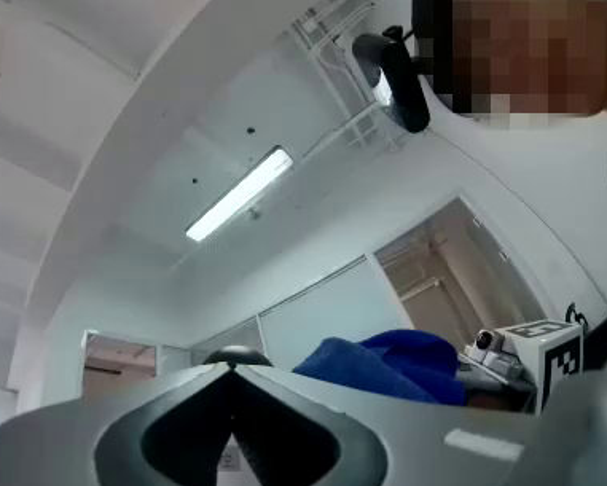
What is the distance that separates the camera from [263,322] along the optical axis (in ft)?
8.145

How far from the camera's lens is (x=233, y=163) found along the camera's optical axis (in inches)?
98.91

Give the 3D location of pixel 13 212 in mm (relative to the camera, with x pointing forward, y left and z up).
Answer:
(1412, 3113, 393)

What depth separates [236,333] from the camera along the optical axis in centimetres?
254.8

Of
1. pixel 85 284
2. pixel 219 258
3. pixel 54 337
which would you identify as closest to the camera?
pixel 54 337

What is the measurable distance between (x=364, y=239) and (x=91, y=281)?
3.090 metres

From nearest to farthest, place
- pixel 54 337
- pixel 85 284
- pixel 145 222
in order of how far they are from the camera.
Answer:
pixel 54 337, pixel 85 284, pixel 145 222

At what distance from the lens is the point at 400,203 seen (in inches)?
99.27

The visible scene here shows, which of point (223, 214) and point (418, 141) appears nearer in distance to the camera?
point (223, 214)

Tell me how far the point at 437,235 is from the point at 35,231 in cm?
462.1

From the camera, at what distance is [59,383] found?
126.3cm

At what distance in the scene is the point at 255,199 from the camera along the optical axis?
2133mm

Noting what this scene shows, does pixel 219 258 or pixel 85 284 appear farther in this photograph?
pixel 219 258

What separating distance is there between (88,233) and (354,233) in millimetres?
2318

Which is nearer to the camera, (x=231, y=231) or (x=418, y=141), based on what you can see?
(x=418, y=141)

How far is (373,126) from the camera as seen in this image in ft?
8.440

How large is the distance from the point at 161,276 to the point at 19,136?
2.476m

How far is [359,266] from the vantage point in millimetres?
2380

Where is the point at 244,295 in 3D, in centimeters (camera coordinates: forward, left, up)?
(274.5, 67.9, -62.8)

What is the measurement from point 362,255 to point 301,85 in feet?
5.935

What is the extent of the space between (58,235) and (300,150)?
8.588 feet

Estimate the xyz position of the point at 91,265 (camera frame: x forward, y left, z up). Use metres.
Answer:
(2.118, 2.475, -0.259)

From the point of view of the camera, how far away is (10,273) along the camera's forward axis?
63.43 inches
